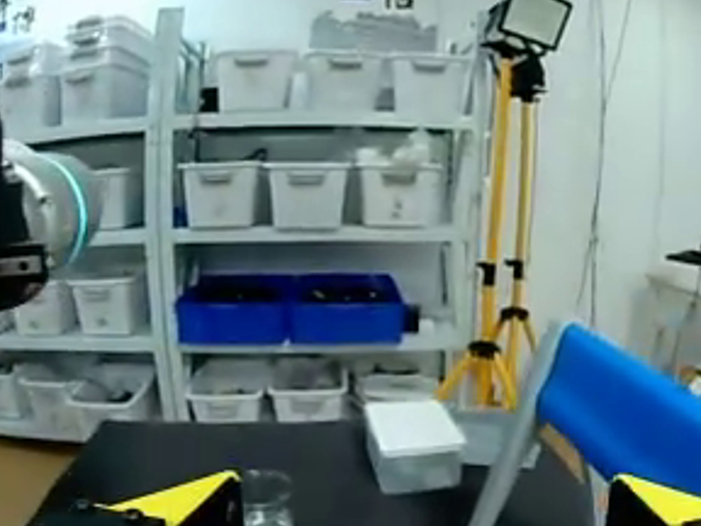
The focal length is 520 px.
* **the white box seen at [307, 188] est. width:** 254 millimetres
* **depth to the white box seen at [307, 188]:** 1681 millimetres
